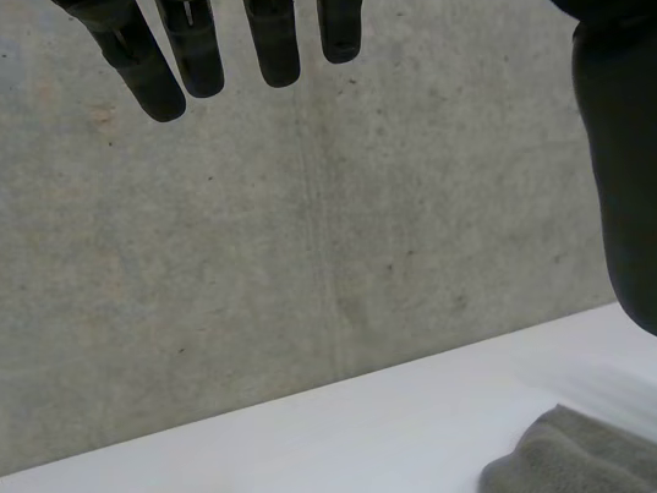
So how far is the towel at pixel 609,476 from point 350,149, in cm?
About 48.5 cm
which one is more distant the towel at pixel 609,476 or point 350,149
Point 350,149
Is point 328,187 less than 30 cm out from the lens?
No
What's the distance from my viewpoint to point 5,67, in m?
About 0.553 m
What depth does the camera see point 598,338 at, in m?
About 0.715 m
